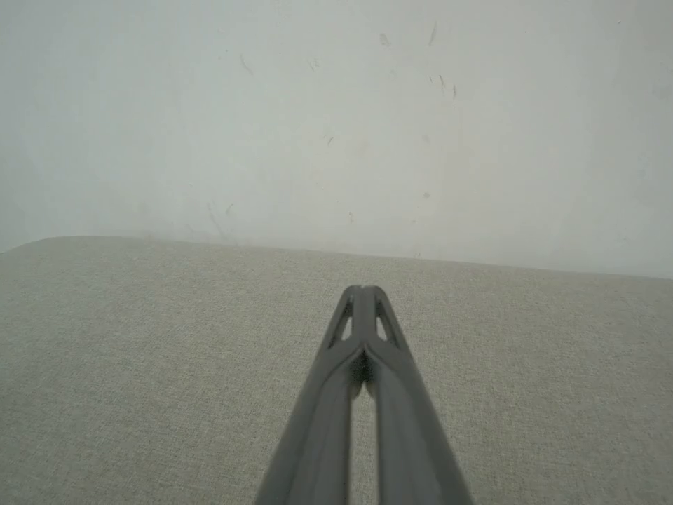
For pixel column 580, row 203 versus pixel column 177, row 105, closer to the camera is pixel column 580, row 203.
The 3D distance between pixel column 395, row 157 and pixel column 99, row 69 comes to 49 cm.
The estimated depth of pixel column 300, row 259 from the camera is 47 cm.
Relative to the camera, pixel column 289, row 231 sits at a depth of 64 cm.
The depth of pixel column 99, row 69 is 57 cm.
From pixel column 580, row 203 to pixel column 300, row 259 it is 43 cm.
The estimated depth of pixel column 395, row 157 from the camera is 52 cm.
